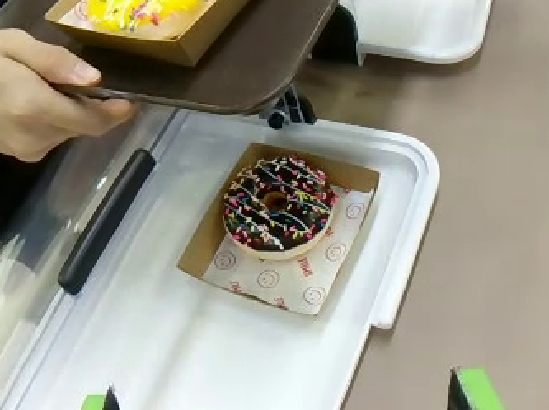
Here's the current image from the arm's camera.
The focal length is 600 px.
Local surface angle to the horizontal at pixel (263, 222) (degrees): 10
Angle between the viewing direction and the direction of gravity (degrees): 35
